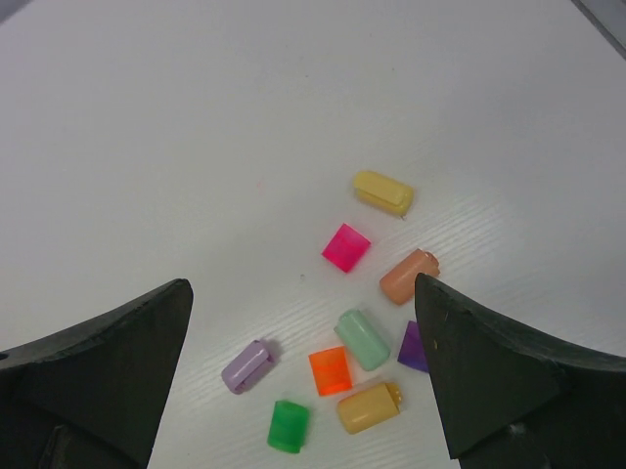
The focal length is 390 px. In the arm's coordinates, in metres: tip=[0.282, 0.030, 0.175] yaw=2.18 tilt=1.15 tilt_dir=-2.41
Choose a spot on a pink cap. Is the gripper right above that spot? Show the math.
Pink cap: at (348, 244)
Where the gripper would land: (366, 312)
Offset right in the picture ≈ -0.009 m
Offset up in the picture ≈ 0.050 m
Picture right, in the arm's axes = (cos(yaw), sin(yaw)) = (cos(2.18), sin(2.18)) = (-0.572, 0.820)
Picture up, in the arm's axes = (-sin(yaw), cos(yaw)) = (-0.820, -0.572)
Move = offset right × picture right + offset up × picture up = -0.009 × (-0.572, 0.820) + 0.050 × (-0.820, -0.572) = (-0.036, -0.036) m
Goal = tip + move = (0.282, 0.030) + (-0.036, -0.036) = (0.246, -0.006) m
Length of the move = √((-0.036)² + (-0.036)²) = 0.051 m
Lined up (within 0.02 m)? 0.051 ≥ 0.02, so no
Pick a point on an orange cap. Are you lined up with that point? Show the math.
Orange cap: at (329, 363)
Where the gripper would land: (366, 312)
Offset right in the picture ≈ -0.027 m
Offset up in the picture ≈ -0.037 m
Picture right, in the arm's axes = (cos(yaw), sin(yaw)) = (cos(2.18), sin(2.18)) = (-0.572, 0.820)
Picture up, in the arm's axes = (-sin(yaw), cos(yaw)) = (-0.820, -0.572)
Move = offset right × picture right + offset up × picture up = -0.027 × (-0.572, 0.820) + (-0.037) × (-0.820, -0.572) = (0.046, -0.001) m
Goal = tip + move = (0.282, 0.030) + (0.046, -0.001) = (0.328, 0.029) m
Length of the move = √(0.046² + (-0.001)²) = 0.046 m
Lined up (within 0.02 m)? 0.046 ≥ 0.02, so no
